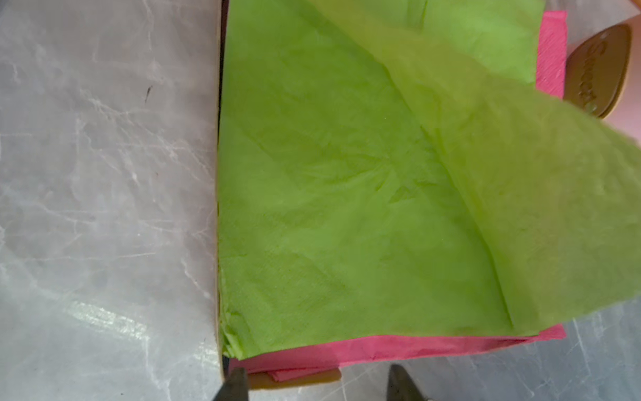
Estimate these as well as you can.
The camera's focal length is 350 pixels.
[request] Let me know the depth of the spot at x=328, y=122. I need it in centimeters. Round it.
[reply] I'd say 19 cm.
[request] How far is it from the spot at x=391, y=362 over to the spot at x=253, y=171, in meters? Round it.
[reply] I'd say 0.17 m.
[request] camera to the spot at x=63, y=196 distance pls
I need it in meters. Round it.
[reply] 0.19 m, roughly.
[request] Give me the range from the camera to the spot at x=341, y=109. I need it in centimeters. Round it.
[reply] It's roughly 19 cm from the lens.
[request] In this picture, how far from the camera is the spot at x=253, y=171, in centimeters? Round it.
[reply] Estimated at 18 cm.
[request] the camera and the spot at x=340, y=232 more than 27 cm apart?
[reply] no
